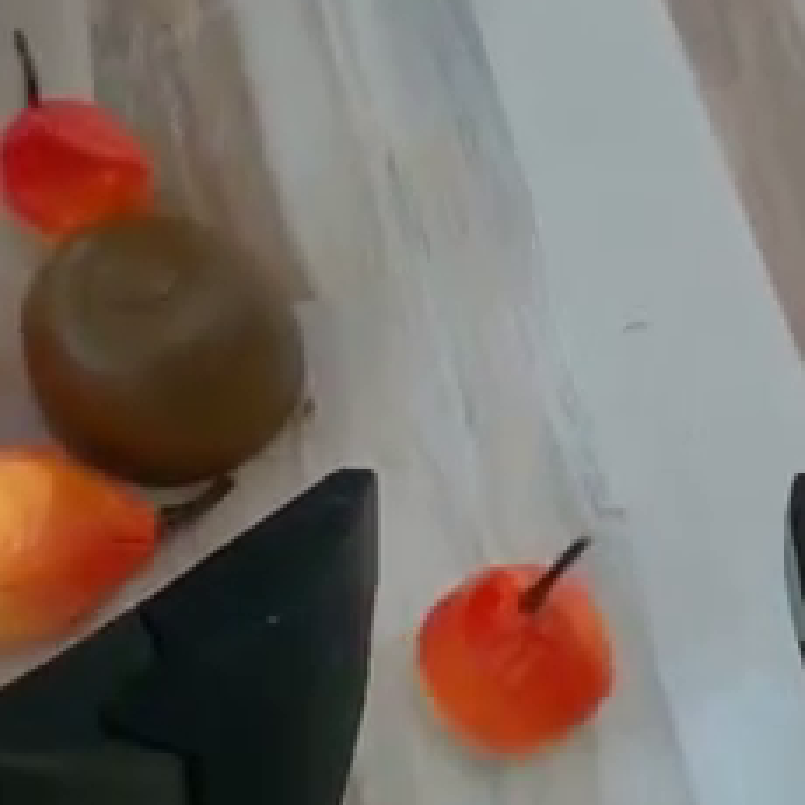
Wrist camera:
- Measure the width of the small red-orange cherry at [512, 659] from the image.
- around 3.0 cm
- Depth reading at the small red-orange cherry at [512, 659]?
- around 17.1 cm
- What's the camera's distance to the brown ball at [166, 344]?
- around 19.4 cm
